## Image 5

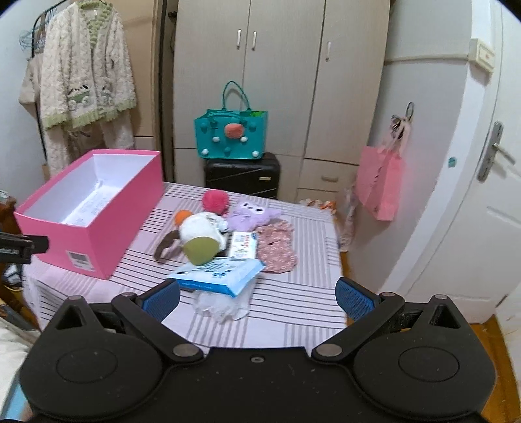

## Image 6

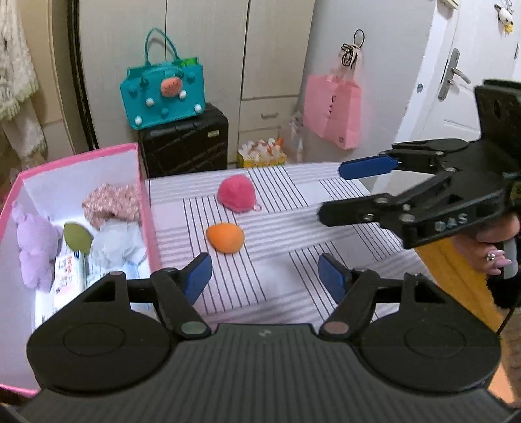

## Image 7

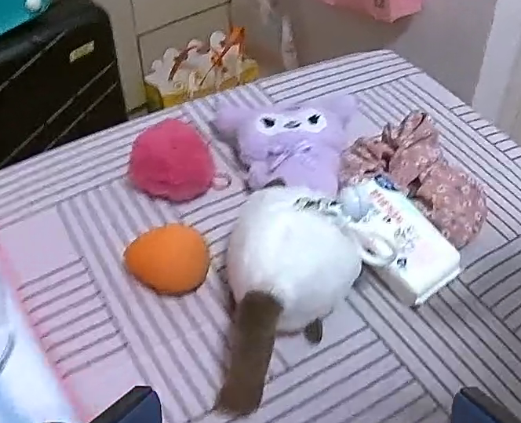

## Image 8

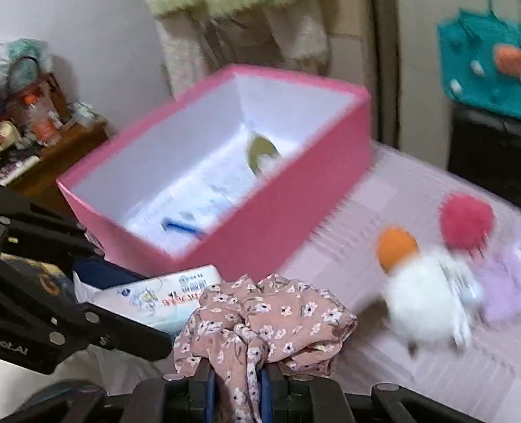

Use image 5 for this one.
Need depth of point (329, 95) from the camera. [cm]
About 104.3 cm
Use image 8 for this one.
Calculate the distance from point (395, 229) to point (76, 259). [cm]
About 27.4 cm
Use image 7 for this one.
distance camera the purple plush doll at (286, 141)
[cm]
About 39.7 cm
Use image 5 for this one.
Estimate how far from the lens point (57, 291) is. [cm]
About 28.9 cm
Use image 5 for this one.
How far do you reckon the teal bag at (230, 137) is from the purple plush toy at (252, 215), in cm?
About 62.7 cm
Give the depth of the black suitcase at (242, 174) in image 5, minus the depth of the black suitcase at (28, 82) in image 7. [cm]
19.3 cm
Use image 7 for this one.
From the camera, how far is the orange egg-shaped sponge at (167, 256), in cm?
About 33.1 cm
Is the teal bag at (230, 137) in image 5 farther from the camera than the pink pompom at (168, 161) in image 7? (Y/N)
Y
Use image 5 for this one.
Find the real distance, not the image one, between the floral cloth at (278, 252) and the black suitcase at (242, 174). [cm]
About 72.9 cm
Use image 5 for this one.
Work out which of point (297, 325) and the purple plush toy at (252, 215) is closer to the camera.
Point (297, 325)
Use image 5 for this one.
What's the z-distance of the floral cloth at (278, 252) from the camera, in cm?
About 40.2 cm
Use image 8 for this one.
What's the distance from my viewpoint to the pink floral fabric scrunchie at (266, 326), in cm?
About 12.9 cm
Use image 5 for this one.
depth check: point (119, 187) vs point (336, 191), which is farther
Point (336, 191)
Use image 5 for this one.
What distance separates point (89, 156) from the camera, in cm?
About 47.9 cm
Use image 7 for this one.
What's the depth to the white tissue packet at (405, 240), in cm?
About 34.4 cm
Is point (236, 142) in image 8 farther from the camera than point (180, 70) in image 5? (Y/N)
N
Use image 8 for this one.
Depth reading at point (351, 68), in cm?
About 130.6 cm
